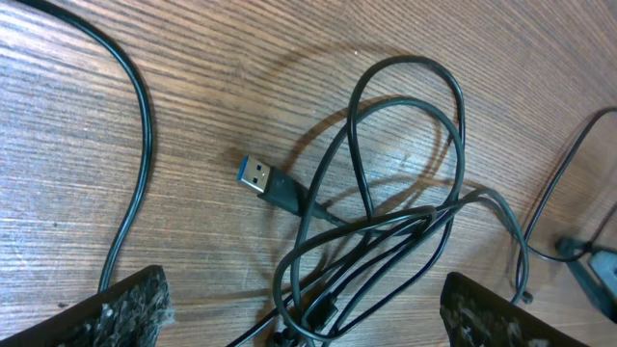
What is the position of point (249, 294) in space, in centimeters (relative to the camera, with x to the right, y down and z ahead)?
(-3.0, 6.1, 15.8)

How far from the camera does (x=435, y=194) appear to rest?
197 mm

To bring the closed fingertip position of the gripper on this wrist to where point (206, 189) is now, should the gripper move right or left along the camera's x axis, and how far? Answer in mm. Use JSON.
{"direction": "left", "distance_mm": 42}

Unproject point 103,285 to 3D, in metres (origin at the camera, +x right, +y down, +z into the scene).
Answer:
(-0.082, 0.045, 0.124)

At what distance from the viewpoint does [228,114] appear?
12.6cm

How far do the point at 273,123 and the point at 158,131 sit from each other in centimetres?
4.5

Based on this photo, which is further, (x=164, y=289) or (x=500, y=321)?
(x=164, y=289)

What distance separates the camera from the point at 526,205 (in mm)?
252

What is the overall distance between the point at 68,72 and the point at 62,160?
0.030 meters

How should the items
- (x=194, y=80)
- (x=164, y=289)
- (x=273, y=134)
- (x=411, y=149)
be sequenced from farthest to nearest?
(x=411, y=149) > (x=273, y=134) > (x=194, y=80) > (x=164, y=289)

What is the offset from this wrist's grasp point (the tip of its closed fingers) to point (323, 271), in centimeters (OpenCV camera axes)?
(0.9, 2.0, 8.0)

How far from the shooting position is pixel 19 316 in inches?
4.54

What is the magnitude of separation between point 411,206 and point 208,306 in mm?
126

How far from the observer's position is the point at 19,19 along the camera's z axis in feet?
0.299

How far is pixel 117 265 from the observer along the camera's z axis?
12.5cm

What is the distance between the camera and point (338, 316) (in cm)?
19.2

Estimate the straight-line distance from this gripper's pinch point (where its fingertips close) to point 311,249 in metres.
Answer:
0.065

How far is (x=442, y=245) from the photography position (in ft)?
0.698

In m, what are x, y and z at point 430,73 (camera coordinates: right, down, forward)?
(0.065, -0.054, 0.166)

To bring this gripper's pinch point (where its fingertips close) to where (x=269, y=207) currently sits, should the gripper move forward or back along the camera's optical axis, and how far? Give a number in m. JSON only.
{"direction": "forward", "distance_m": 0.052}

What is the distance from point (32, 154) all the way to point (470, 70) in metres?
0.206

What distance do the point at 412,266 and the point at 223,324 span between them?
0.411 feet

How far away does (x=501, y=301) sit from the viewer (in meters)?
0.074

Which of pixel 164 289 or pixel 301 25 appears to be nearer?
pixel 164 289

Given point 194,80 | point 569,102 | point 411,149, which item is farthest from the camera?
point 569,102

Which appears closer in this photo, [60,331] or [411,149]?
[60,331]

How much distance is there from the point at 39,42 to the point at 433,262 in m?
0.229
